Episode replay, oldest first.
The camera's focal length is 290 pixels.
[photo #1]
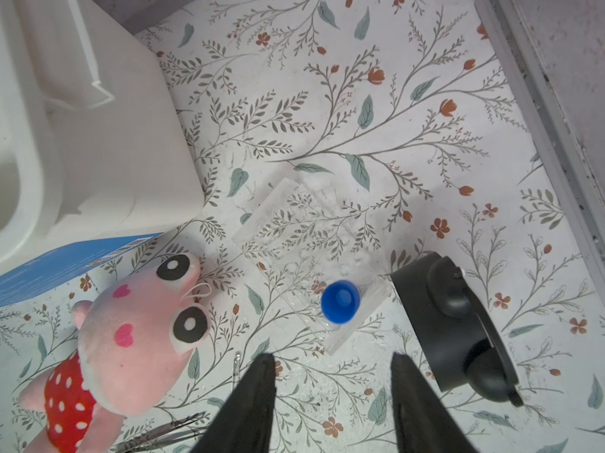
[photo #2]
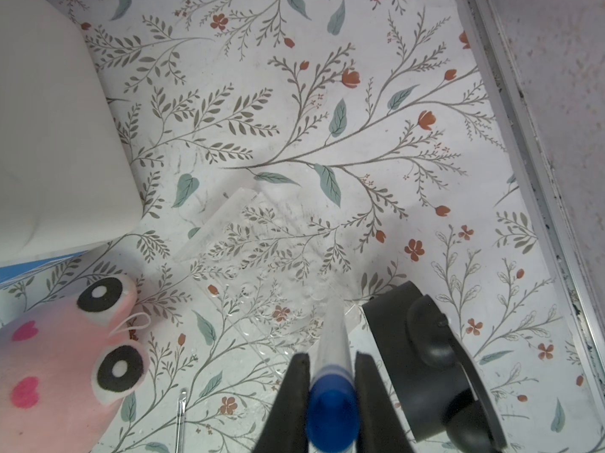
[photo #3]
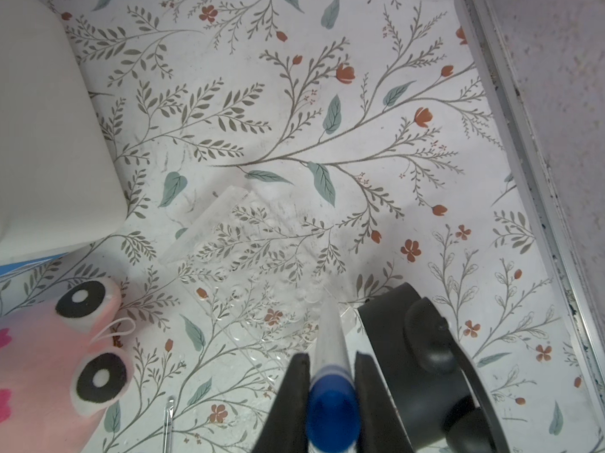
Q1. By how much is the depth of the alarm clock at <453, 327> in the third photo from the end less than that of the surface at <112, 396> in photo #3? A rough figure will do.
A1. 4cm.

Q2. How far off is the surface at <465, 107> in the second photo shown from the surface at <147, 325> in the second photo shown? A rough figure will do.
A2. 32cm.

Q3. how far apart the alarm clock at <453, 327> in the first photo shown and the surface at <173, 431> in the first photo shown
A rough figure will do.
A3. 32cm.

